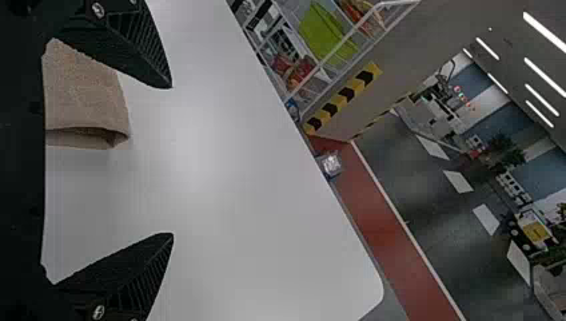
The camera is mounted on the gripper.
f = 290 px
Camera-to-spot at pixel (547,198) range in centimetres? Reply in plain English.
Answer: That's 838 centimeters.
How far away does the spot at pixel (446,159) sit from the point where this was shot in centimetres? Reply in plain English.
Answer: 699 centimeters.
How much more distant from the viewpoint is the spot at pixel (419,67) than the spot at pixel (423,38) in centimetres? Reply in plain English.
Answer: Around 34 centimeters, I think.
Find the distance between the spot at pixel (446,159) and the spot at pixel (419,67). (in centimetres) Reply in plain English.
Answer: ~537 centimeters
